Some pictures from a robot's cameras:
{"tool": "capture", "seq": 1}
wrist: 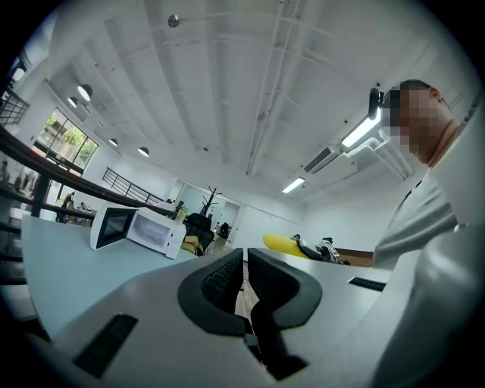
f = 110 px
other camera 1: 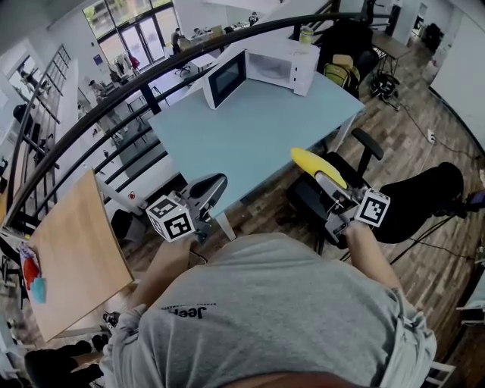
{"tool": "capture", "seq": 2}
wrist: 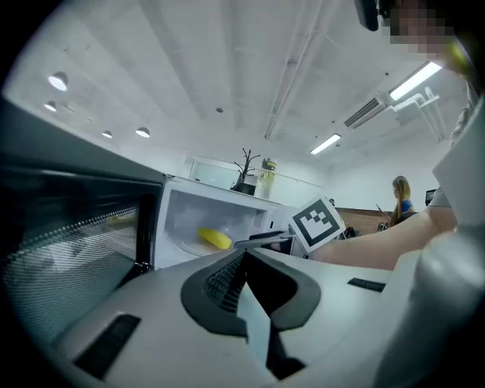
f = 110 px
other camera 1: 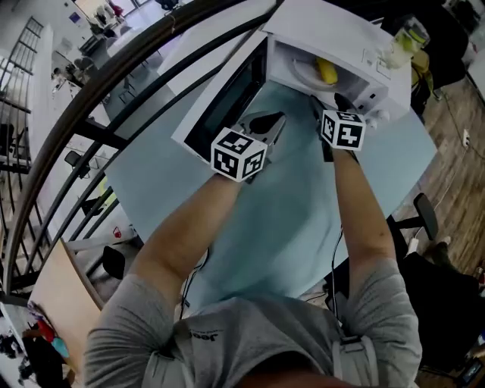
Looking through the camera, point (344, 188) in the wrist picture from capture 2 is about ten feet away.
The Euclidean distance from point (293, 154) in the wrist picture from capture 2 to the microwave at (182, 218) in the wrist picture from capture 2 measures fourteen feet.
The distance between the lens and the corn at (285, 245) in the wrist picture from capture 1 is one foot.
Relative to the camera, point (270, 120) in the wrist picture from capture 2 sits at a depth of ten feet.
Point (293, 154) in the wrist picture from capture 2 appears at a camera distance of thirteen feet.
